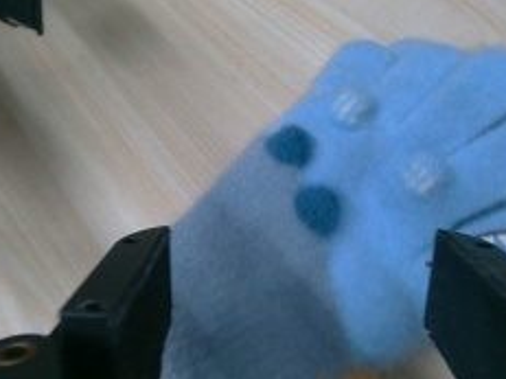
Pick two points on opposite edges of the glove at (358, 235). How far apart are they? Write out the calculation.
True size ~ 7.7 cm
Endpoints: (295, 106), (414, 348)
Size in the image = sqrt((414 - 295)**2 + (348 - 106)**2) = 270 px
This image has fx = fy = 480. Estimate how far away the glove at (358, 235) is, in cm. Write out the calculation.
Depth = focal length * true size / size in the image = 480 * 7.7 / 270 = 13.7 cm
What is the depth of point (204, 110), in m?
0.178
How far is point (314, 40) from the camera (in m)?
0.176
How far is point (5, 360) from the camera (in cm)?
6.3
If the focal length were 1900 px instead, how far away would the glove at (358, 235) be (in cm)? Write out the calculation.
Depth = focal length * true size / size in the image = 1900 * 7.7 / 270 = 54.2 cm
